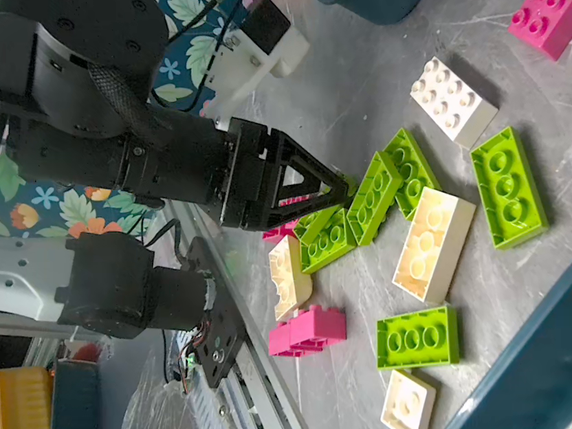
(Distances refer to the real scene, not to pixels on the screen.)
The vector from the point at 287,357 to the point at 515,394 has a length of 10in.
The vector from the point at 274,394 to the point at 69,70 has a length of 12in.
The vector from the point at 306,9 to the point at 55,49 has a length of 15in.
The point at 287,357 is at a depth of 17in.
